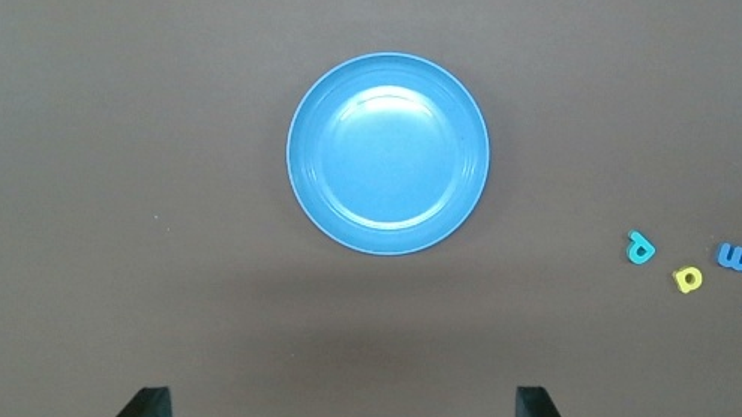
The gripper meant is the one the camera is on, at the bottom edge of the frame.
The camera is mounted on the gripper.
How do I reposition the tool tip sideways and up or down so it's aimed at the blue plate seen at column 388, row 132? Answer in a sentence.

Move 1 in to the right and 3 in up to align with the blue plate seen at column 388, row 132.

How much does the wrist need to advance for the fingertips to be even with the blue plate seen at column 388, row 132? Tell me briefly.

Estimated 17 in.

